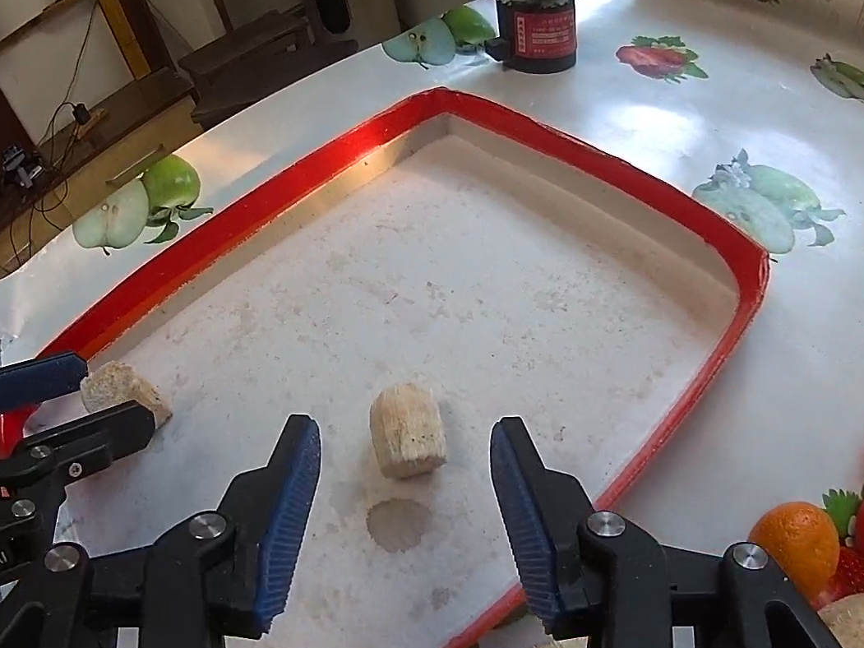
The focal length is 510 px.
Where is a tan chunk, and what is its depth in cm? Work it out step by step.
Location: (408, 443)
Edges: (396, 384), (415, 475)
Apparent span = √((415 − 396)² + (475 − 384)²) = 93 px
Real span ≈ 3.0 cm
Distance from the camera = focal length × real span ÷ apparent span = 510 × 3.0 ÷ 93 = 16.5 cm
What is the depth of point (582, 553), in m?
0.07
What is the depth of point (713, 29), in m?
0.35
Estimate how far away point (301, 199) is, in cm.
25.5
